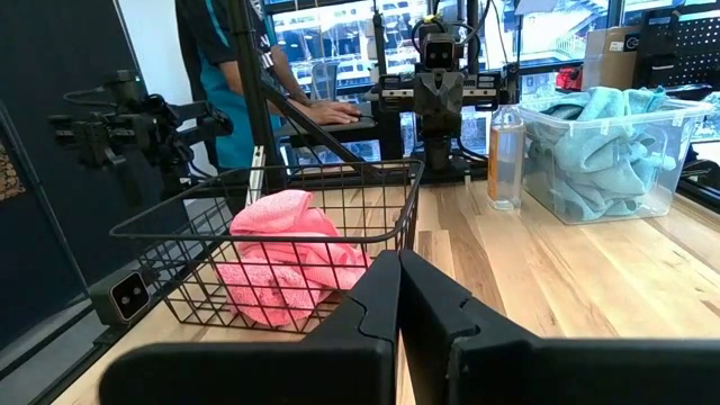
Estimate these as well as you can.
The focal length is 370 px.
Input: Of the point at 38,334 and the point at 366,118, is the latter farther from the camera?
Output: No
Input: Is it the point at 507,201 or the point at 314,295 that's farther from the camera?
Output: I think the point at 507,201.
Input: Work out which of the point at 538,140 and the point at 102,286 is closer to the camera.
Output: The point at 102,286, by the look of it.
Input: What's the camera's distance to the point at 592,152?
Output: Approximately 460 millimetres.
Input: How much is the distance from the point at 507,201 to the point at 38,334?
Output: About 2418 millimetres.
